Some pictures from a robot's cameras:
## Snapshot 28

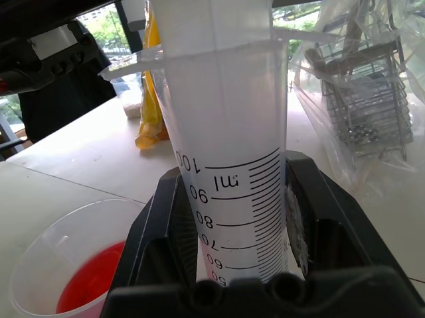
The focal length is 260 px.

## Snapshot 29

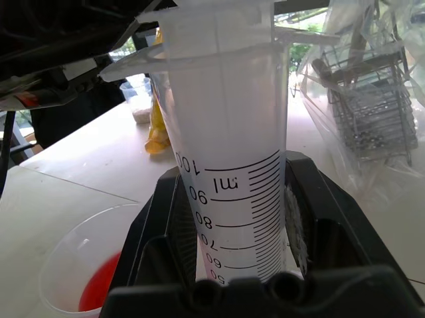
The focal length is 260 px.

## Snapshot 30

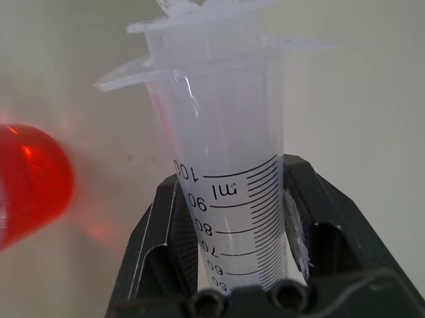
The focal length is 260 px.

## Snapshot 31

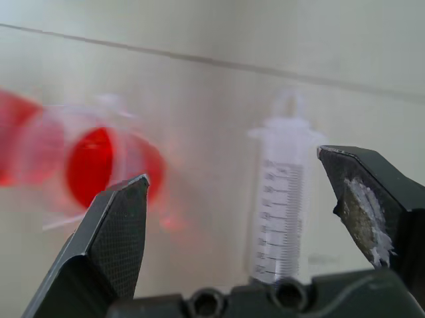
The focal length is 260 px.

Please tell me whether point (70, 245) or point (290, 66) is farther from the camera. point (290, 66)
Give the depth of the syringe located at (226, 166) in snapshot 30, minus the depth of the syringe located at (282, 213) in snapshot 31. -0.144 meters
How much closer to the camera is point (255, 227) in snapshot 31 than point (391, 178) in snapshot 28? 0.102 meters
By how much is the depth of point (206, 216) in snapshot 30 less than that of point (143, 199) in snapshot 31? 0.022 meters
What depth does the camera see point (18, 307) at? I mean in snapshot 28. 0.149 meters
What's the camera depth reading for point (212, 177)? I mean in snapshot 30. 0.067 meters
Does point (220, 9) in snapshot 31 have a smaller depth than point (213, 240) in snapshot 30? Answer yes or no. no
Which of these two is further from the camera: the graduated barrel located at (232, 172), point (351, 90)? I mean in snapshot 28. point (351, 90)
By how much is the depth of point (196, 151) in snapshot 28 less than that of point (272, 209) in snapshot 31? 0.141 meters
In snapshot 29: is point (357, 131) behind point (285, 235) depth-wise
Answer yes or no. yes
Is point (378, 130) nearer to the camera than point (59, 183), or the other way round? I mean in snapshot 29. point (378, 130)
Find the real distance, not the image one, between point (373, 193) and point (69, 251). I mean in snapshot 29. 0.344 meters
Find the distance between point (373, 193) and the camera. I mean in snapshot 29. 0.326 meters
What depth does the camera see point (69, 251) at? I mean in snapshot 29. 0.217 meters
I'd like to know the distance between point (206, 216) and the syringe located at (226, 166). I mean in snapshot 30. 0.018 meters
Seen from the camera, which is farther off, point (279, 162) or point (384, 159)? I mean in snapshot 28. point (384, 159)
